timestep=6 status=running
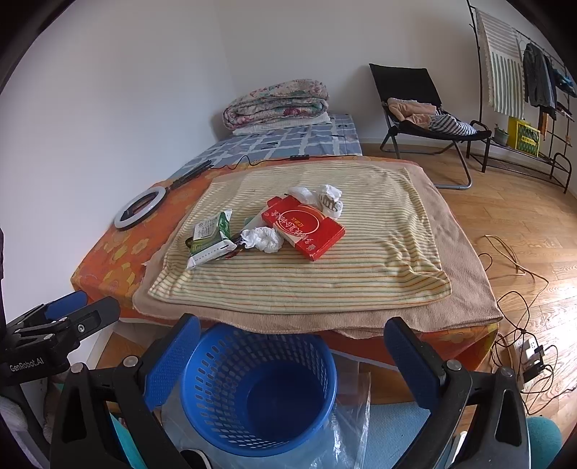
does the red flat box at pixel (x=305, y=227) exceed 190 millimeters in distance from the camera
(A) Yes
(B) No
A

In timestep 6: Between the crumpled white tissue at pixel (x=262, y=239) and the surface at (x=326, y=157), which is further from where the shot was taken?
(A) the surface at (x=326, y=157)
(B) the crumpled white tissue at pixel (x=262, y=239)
A

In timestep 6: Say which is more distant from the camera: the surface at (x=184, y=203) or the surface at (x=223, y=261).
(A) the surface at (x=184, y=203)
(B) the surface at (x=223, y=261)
A

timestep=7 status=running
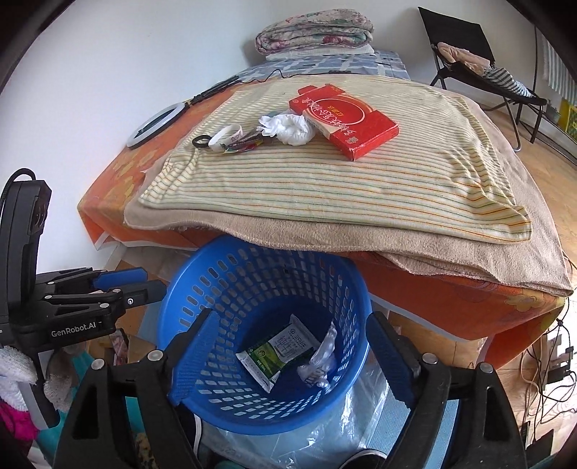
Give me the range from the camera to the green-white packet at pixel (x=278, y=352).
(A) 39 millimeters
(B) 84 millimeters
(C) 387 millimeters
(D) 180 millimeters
C

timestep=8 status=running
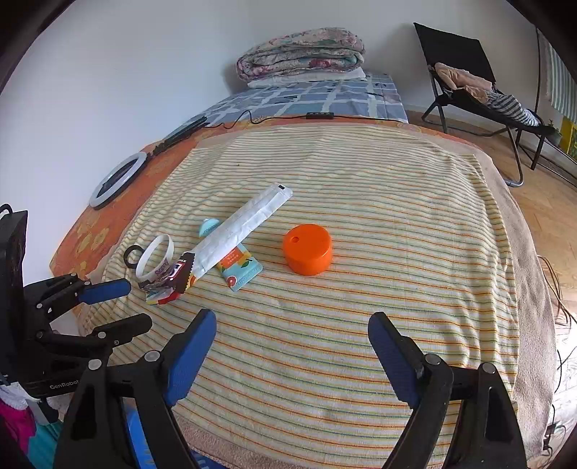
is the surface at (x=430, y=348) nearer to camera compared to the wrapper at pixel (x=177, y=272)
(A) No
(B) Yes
B

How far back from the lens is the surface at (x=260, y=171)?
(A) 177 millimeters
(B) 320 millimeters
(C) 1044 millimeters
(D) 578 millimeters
B

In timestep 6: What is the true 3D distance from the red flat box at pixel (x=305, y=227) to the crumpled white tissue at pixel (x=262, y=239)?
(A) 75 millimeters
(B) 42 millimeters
A

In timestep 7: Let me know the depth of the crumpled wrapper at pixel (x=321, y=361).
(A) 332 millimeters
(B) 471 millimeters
A

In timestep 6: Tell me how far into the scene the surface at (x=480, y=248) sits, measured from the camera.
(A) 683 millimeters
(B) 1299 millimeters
A

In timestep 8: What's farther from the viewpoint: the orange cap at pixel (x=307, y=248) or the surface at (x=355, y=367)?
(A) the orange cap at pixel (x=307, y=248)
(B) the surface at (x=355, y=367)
A

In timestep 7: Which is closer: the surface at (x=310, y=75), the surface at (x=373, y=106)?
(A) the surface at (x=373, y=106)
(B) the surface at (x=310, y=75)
A

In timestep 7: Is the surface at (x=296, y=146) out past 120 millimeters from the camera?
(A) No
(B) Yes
B

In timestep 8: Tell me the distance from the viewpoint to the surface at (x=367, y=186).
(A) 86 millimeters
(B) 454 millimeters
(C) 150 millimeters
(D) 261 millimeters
D

